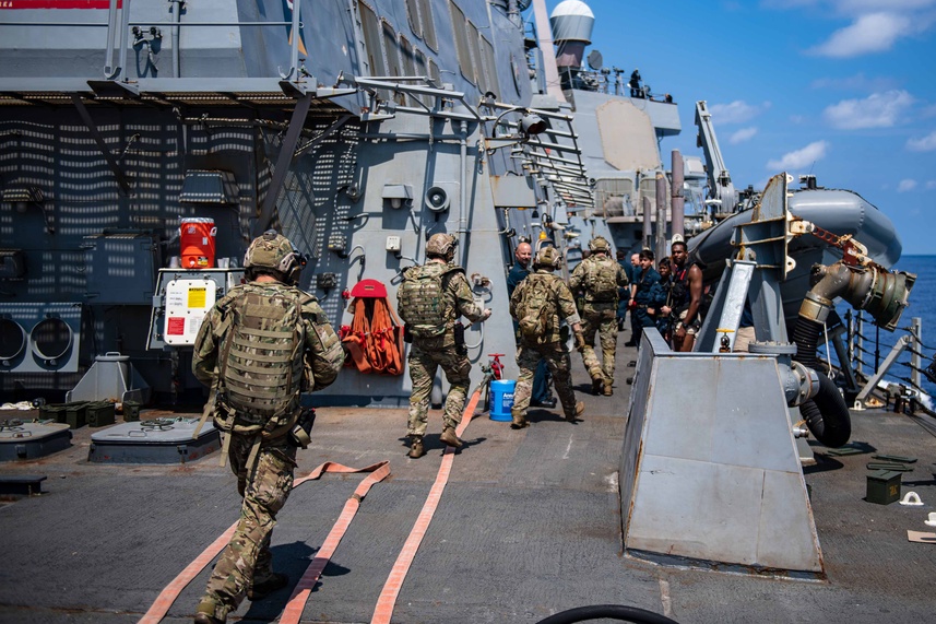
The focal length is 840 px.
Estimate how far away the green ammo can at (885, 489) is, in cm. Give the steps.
Edges: (865, 486), (901, 486)
True span ≈ 24.5 cm
Span in the image = 901 - 865 = 36 px
Depth = focal length * true span / span in the image = 840 * 24.5 / 36 = 571.7 cm
